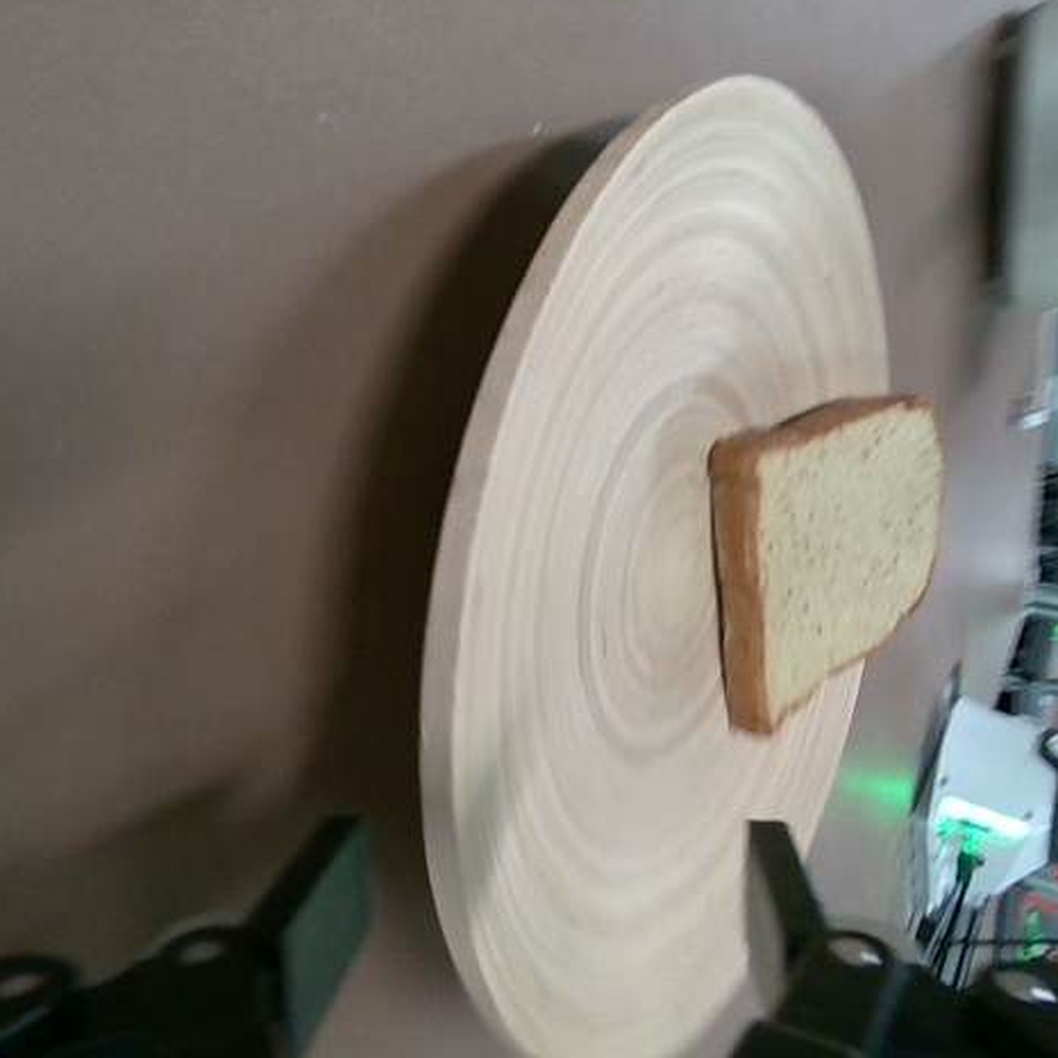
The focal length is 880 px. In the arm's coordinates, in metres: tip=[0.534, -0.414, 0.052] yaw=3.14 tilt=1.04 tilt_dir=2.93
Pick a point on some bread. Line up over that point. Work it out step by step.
Bread: pixel (829, 496)
Where the gripper would land: (474, 824)
Error right in the image ≈ 0.191 m
Error up in the image ≈ 0.026 m
Image right, in the arm's axes = (cos(yaw), sin(yaw)) = (cos(3.14), sin(3.14)) = (-1.000, 0.002)
Image up, in the arm's axes = (-sin(yaw), cos(yaw)) = (-0.002, -1.000)
Move = error right × image right + error up × image up = 0.191 × (-1.000, 0.002) + 0.026 × (-0.002, -1.000) = (-0.191, -0.026) m
Goal = tip + move = (0.534, -0.414) + (-0.191, -0.026) = (0.343, -0.440) m
Length of the move = √((-0.191)² + (-0.026)²) = 0.193 m
Lined up before moving (within 0.02 m)? 0.193 ≥ 0.02, so no
